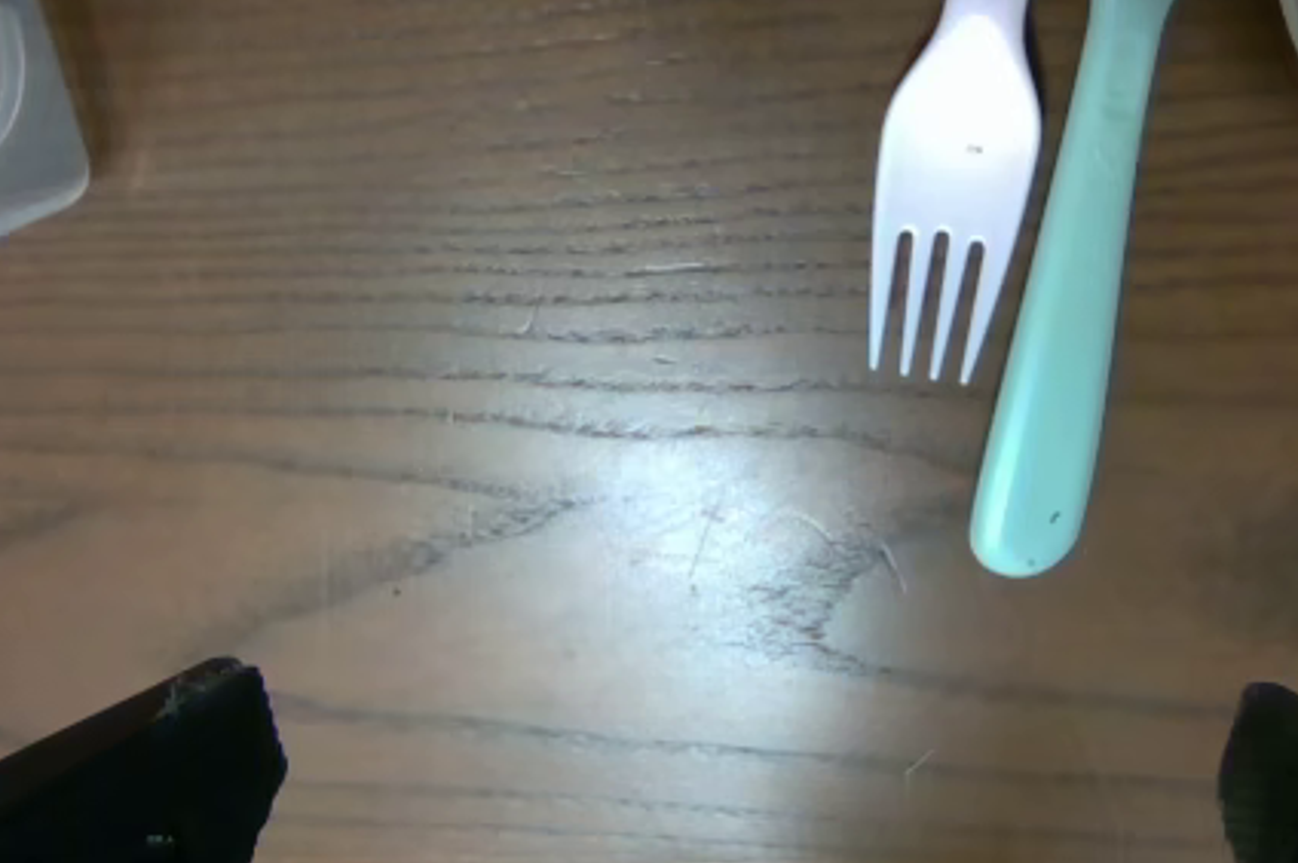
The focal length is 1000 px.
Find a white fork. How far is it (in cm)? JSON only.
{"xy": [965, 114], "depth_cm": 15.8}
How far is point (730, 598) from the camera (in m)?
0.206
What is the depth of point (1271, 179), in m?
0.164
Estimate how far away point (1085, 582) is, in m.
0.196
